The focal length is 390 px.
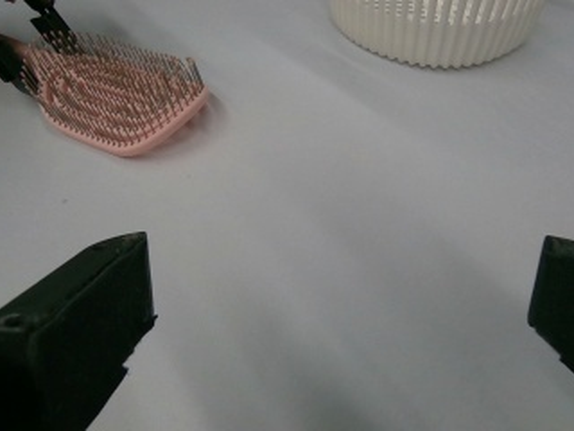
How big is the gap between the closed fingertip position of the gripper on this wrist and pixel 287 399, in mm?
68

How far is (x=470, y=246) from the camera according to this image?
17.0 centimetres

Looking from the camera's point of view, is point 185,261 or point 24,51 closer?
point 185,261

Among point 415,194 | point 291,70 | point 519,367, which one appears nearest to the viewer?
point 519,367

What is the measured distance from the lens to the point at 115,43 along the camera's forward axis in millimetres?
305

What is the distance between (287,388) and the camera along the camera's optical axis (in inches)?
5.65

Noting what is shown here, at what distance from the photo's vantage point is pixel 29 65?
10.46 inches

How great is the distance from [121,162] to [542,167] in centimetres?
22.9

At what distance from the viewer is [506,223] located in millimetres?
175

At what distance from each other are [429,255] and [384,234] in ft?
0.07

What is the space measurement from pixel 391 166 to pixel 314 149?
0.142ft

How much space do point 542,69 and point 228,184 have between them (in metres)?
0.21

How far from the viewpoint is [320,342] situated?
0.15m

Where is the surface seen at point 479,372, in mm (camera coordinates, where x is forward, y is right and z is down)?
(139, 70, 57)

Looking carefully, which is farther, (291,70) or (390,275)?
(291,70)

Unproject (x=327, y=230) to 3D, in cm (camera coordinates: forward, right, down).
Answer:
(18.4, 1.9, 0.7)

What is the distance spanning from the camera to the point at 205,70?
0.908 ft

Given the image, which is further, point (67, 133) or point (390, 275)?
point (67, 133)

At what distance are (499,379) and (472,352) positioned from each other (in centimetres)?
1.2

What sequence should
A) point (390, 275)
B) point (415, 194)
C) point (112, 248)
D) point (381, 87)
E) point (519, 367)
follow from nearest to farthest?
1. point (112, 248)
2. point (519, 367)
3. point (390, 275)
4. point (415, 194)
5. point (381, 87)

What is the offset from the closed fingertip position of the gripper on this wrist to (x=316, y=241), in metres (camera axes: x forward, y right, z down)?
(0.069, 0.001, 0.006)

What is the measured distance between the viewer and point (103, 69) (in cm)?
26.4

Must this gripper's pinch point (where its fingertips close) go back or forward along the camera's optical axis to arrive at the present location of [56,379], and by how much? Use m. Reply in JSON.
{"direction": "back", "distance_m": 0.051}

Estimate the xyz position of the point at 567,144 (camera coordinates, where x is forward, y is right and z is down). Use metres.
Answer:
(0.200, 0.149, -0.038)

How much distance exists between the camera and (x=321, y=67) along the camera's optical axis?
0.869 feet

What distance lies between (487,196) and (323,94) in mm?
117

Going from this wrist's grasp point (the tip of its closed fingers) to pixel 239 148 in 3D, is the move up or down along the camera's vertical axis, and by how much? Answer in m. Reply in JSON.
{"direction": "up", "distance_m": 0.045}
